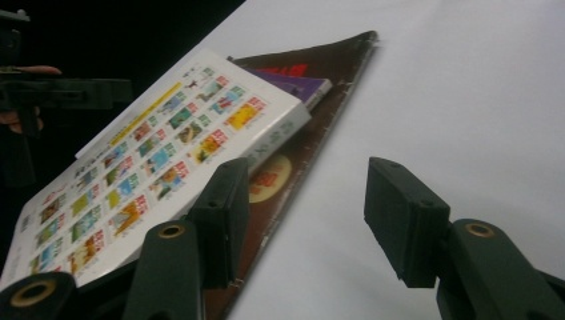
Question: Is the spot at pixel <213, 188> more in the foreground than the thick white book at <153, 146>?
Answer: Yes

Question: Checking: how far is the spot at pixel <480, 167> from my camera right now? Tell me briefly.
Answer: 15.4 centimeters from the camera.

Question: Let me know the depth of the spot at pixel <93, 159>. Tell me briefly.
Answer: 28.7 centimeters, roughly.

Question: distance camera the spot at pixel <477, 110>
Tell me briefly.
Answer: Somewhere near 17.7 centimeters.

